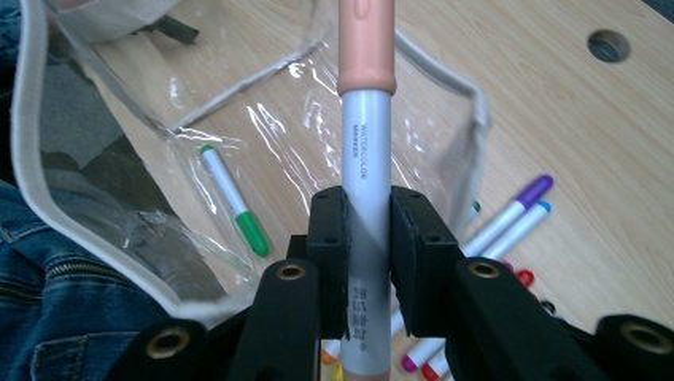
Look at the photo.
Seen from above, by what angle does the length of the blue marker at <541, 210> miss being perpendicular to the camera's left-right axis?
54°
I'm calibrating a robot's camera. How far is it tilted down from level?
72°
